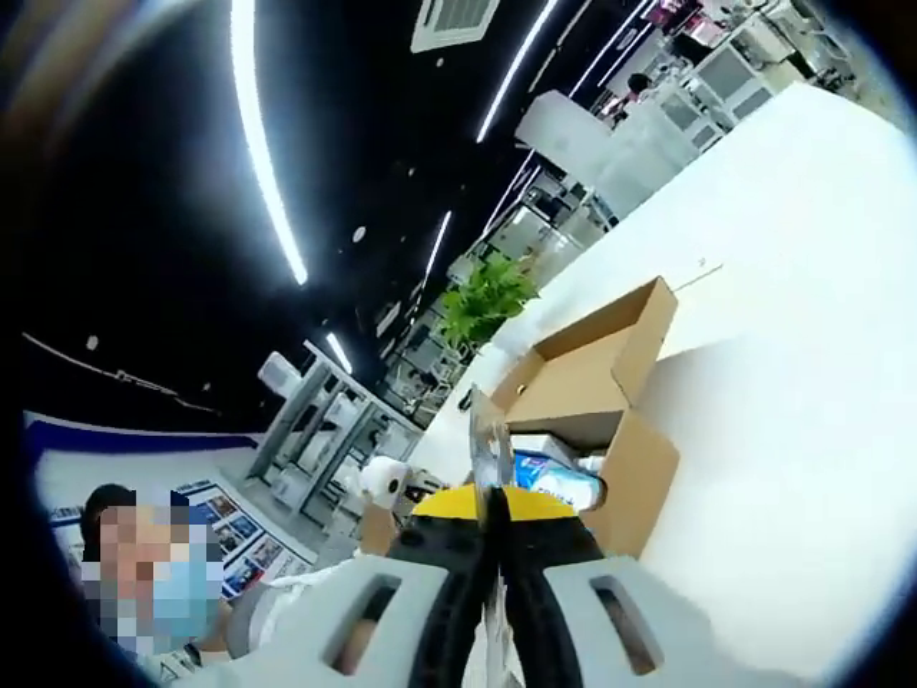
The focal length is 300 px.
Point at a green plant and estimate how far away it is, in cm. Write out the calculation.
Pixel: (495, 294)
Edges: (446, 335), (521, 269)
Size in the image = √((521 - 446)² + (335 - 269)²) = 100 px
True size ≈ 33.3 cm
Distance = focal length × true size / size in the image = 300 × 33.3 / 100 = 99.9 cm
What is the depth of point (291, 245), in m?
2.082
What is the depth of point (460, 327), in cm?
93.1
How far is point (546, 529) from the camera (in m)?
0.077
